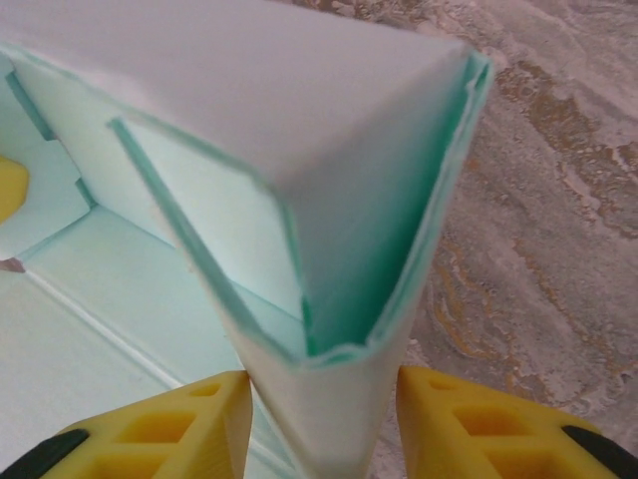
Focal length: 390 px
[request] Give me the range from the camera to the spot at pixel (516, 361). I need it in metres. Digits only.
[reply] 0.182
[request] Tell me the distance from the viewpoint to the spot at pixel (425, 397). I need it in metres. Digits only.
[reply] 0.074
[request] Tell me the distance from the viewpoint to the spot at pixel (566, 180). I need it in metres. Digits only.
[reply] 0.199
